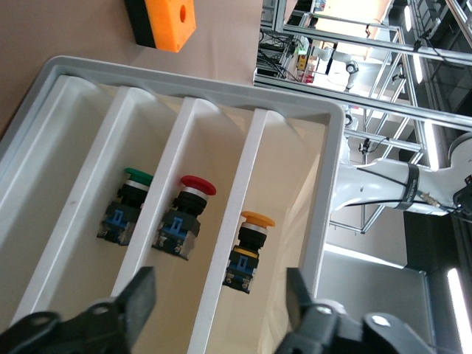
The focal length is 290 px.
Distance from the claw tips to the orange-capped button @ <251, 247> is estimated at 12.6 centimeters.
